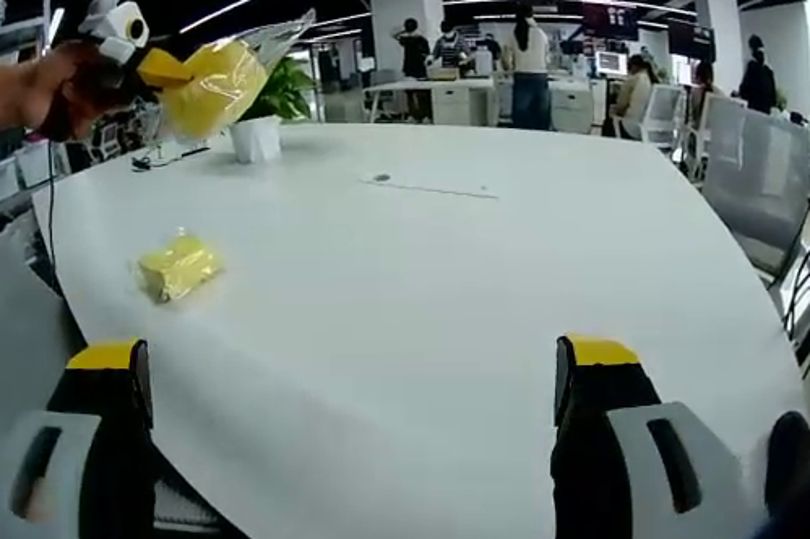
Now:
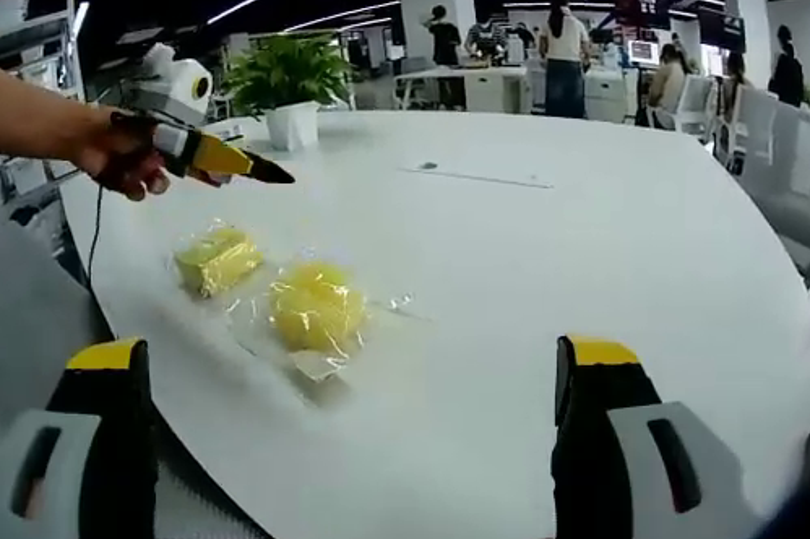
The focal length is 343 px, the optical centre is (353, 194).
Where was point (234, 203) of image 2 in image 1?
[196, 213]
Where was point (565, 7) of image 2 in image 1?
[531, 19]
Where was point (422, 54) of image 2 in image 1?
[392, 66]
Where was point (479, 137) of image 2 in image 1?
[436, 149]
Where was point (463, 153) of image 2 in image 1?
[418, 165]
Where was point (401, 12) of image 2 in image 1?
[372, 24]
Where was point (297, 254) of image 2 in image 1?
[251, 262]
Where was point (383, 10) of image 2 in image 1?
[355, 22]
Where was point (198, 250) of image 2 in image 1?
[161, 257]
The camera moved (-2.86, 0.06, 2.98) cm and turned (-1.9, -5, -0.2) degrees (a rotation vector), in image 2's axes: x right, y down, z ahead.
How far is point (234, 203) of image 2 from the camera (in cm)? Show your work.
Same point in image 1: (196, 213)
Lens distortion: too large to triangulate
Estimated depth: about 64.0 cm
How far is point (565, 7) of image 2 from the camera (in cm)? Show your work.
Same point in image 1: (531, 19)
Lens distortion: too large to triangulate
Estimated depth: about 208.6 cm
